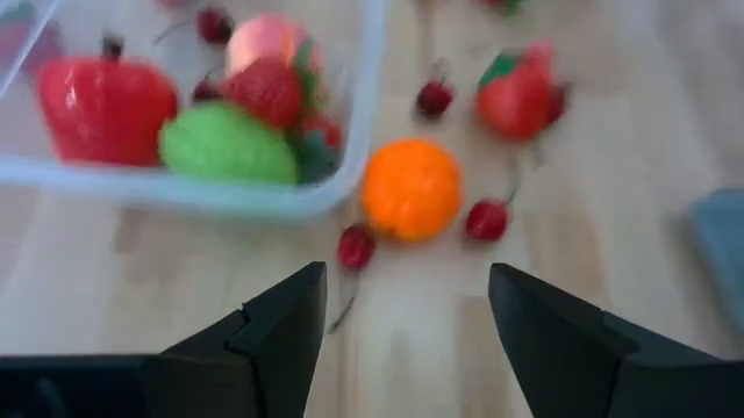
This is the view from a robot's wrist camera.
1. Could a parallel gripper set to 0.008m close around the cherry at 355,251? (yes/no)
No.
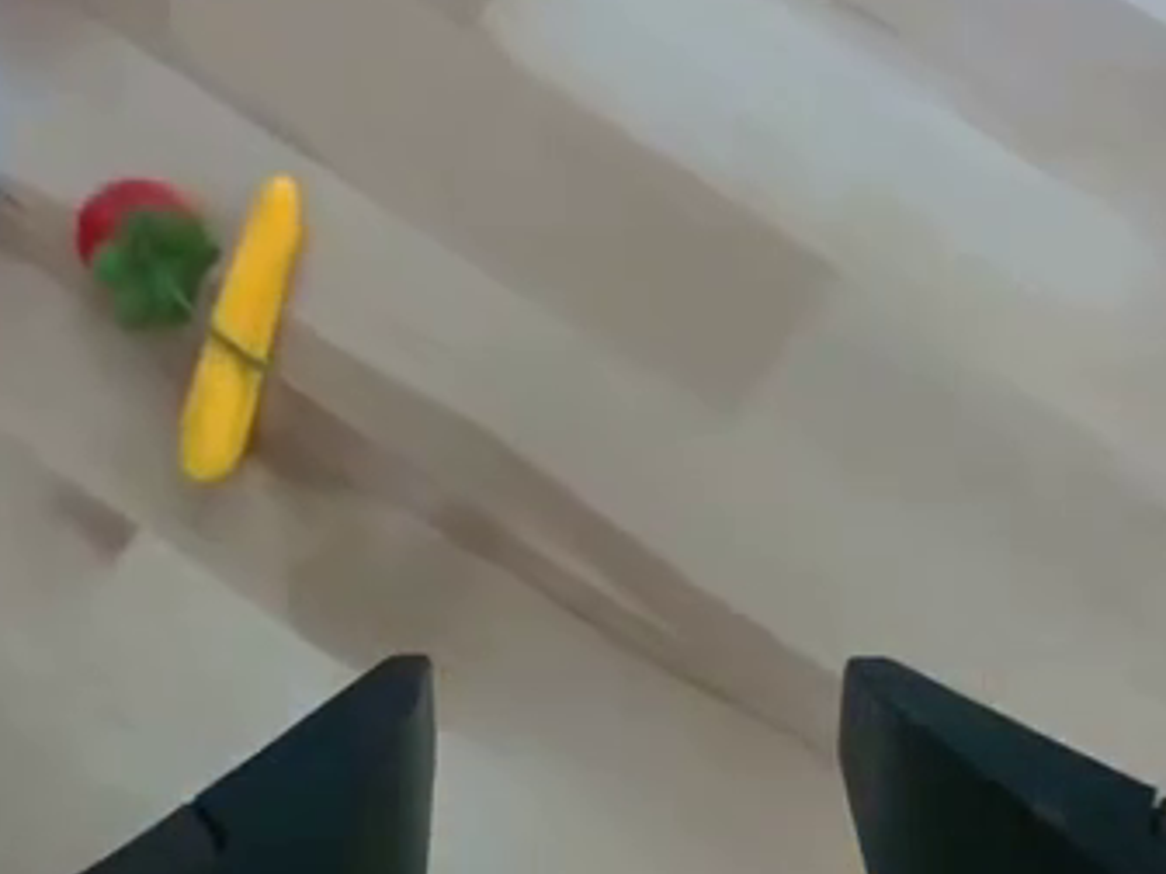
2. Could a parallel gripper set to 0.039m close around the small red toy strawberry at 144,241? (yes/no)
Yes.
